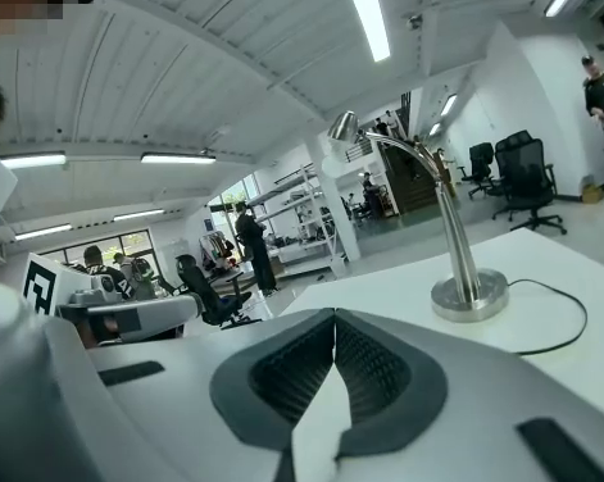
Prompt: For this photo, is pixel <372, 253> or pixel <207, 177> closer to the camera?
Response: Pixel <372, 253>.

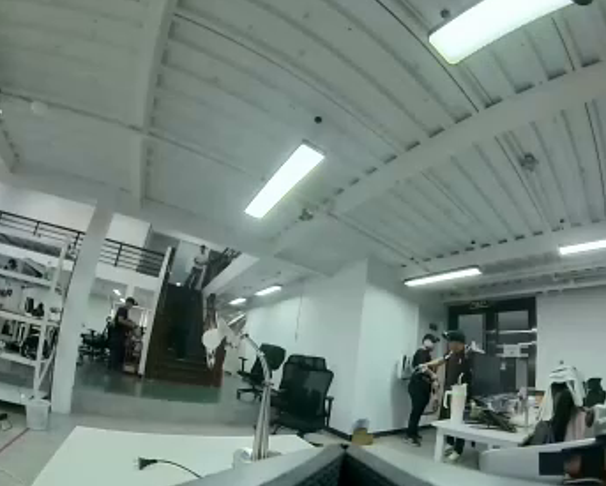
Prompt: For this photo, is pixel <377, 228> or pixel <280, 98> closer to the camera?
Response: Pixel <280, 98>.

